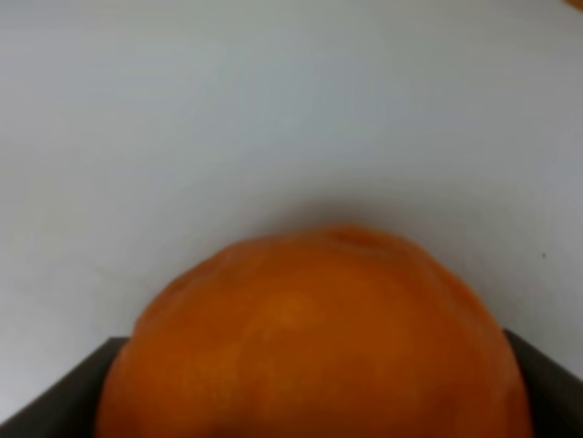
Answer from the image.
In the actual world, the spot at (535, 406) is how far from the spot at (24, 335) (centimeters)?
11.6
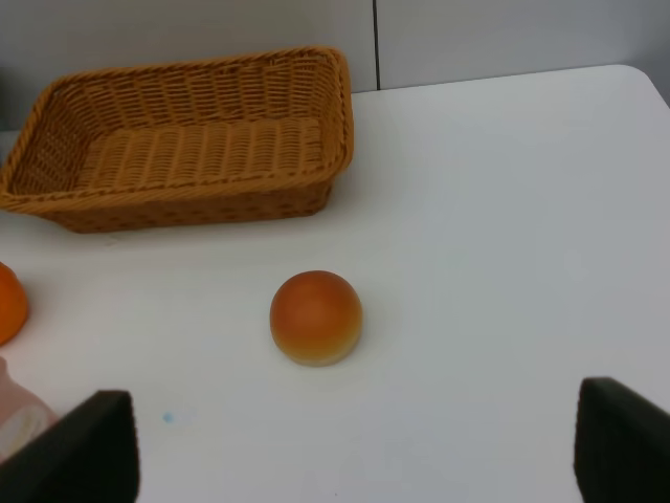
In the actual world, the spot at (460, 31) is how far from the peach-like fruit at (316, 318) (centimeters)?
34.7
